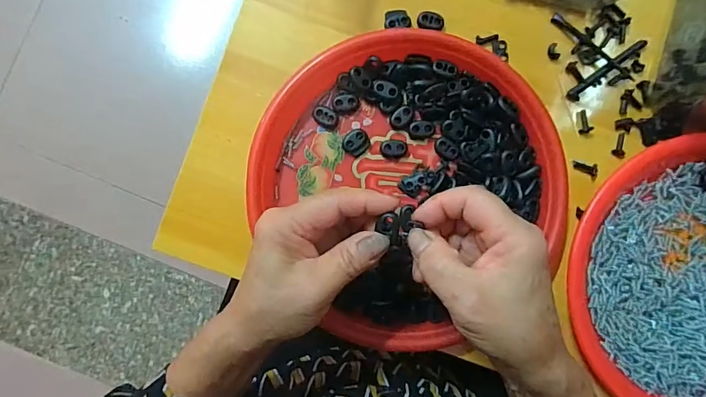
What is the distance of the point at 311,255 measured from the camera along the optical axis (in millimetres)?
267

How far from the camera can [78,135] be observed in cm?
89.5

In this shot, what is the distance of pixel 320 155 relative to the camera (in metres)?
0.362

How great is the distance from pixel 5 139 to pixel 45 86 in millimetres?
131

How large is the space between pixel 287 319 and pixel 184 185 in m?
0.165

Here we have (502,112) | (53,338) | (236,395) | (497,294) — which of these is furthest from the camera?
(53,338)

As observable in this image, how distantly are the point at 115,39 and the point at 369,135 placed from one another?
75.6cm

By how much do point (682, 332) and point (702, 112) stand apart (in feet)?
0.567

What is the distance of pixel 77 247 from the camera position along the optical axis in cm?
85.8

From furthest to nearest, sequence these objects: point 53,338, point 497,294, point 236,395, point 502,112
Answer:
point 53,338 > point 502,112 > point 236,395 > point 497,294

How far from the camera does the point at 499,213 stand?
24.7 centimetres

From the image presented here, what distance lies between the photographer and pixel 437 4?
36.8 centimetres

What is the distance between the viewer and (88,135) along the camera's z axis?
0.906 m

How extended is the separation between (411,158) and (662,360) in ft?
0.820

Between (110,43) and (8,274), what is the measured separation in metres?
0.485

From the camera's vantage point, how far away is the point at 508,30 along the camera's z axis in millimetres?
367

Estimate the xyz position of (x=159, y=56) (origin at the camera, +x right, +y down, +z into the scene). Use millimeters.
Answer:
(-403, -296, 937)

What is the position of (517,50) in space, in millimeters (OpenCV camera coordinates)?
(135, -121, 368)

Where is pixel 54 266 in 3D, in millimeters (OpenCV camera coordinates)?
(-569, 130, 857)

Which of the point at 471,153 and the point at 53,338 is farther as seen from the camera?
the point at 53,338

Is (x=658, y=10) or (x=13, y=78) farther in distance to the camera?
(x=13, y=78)

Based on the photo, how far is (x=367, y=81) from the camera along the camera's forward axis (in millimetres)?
351

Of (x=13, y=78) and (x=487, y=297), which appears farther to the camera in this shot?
(x=13, y=78)
